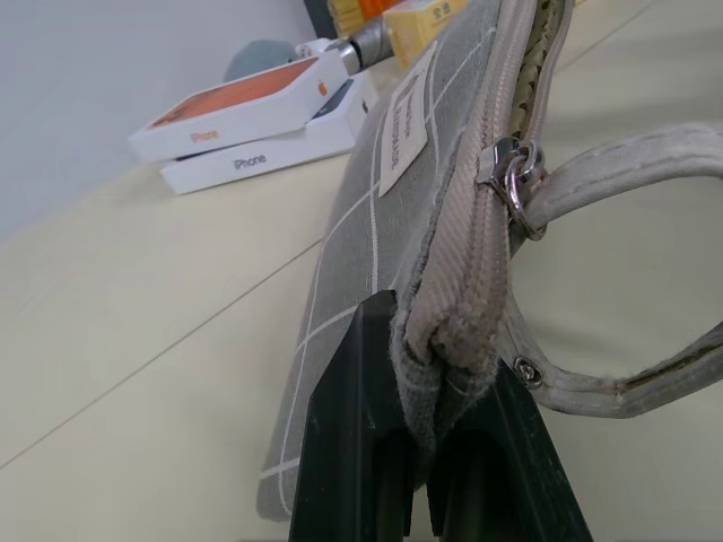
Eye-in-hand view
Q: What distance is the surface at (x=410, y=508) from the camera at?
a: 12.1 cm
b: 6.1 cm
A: b
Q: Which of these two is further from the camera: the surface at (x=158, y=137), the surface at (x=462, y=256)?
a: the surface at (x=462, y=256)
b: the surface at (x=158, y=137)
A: b
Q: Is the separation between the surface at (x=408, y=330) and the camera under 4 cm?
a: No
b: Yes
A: a
